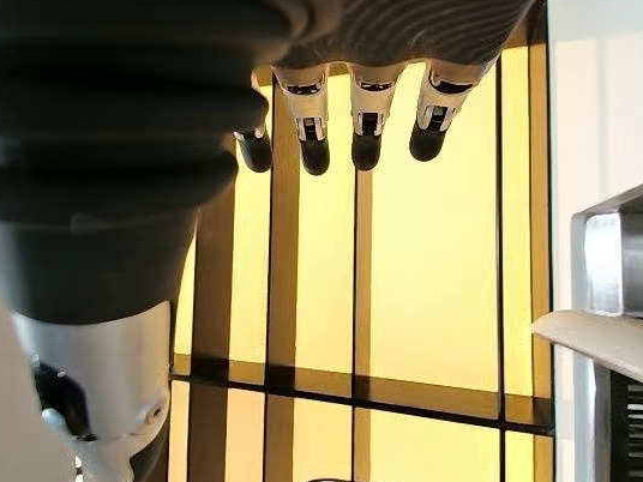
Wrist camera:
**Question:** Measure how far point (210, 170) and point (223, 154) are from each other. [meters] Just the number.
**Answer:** 0.005

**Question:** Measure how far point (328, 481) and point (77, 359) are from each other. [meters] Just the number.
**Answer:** 0.577

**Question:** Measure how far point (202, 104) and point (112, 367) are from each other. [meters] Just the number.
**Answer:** 0.046

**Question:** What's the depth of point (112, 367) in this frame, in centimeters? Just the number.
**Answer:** 6.2

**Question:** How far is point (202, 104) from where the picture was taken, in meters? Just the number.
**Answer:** 0.056

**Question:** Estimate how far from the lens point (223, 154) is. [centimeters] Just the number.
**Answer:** 6.5

